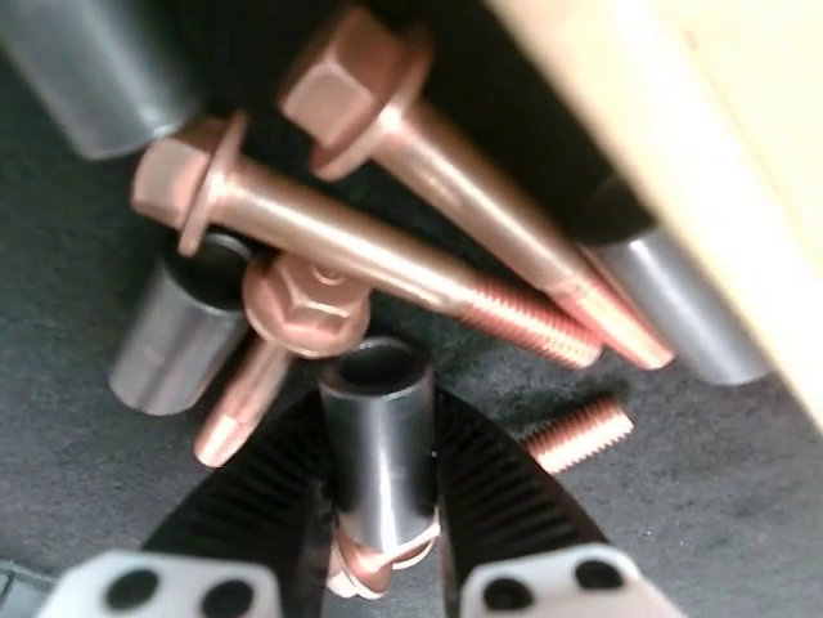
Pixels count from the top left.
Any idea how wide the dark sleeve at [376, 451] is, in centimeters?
1.9 centimeters

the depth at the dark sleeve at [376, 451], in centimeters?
9.9 centimeters

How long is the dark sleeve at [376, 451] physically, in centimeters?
4.1 centimeters

